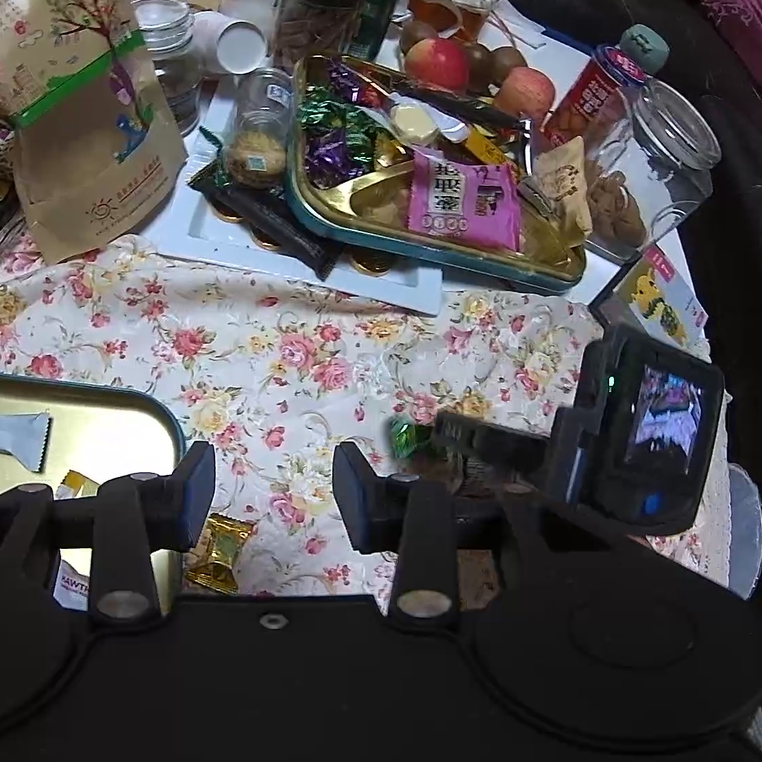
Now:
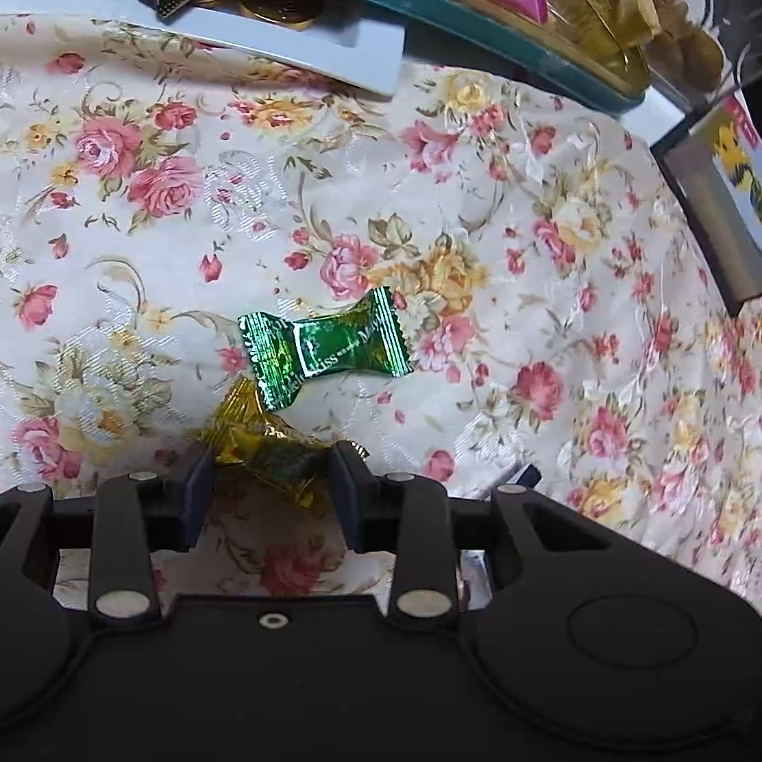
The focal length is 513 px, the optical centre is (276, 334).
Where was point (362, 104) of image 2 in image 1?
[422, 319]
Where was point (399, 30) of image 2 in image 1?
[439, 271]
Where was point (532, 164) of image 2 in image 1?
[512, 339]
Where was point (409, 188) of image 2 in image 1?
[448, 363]
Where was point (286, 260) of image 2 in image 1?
[393, 408]
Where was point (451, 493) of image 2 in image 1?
hidden
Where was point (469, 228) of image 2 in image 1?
[479, 381]
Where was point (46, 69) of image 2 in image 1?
[254, 303]
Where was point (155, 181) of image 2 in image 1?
[327, 371]
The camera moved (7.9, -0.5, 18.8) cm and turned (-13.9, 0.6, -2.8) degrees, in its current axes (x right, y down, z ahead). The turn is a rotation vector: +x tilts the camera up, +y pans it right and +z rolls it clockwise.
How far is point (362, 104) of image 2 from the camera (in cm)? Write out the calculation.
Same point in image 1: (422, 319)
Lens distortion: too large to triangulate
Estimated depth ≈ 19.6 cm
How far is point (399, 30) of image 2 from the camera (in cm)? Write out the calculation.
Same point in image 1: (439, 271)
Lens distortion: too large to triangulate
Estimated depth ≈ 19.6 cm
